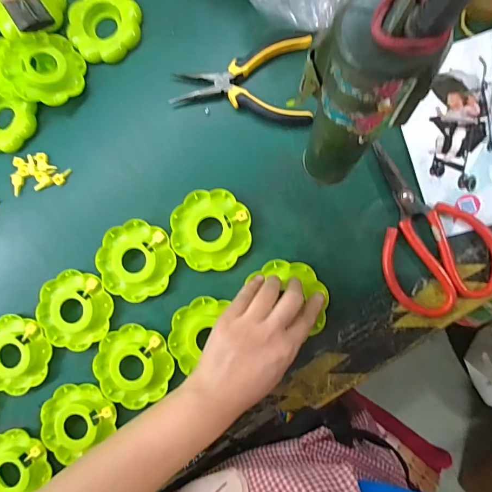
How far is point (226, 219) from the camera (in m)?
0.379
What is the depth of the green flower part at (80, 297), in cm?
39.5
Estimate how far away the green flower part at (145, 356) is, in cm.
38.4
